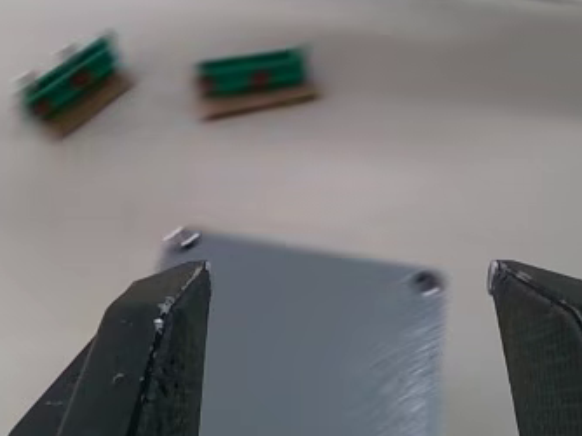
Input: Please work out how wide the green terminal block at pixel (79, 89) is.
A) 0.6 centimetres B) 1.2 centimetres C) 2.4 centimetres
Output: C) 2.4 centimetres
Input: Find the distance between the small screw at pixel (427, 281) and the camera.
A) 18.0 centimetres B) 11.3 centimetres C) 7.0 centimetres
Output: A) 18.0 centimetres
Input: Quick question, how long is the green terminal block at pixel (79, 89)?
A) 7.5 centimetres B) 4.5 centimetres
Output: B) 4.5 centimetres
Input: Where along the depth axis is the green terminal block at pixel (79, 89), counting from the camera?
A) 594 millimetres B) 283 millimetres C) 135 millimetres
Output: B) 283 millimetres
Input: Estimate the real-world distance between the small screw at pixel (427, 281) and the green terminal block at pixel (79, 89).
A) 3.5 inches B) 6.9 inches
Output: B) 6.9 inches
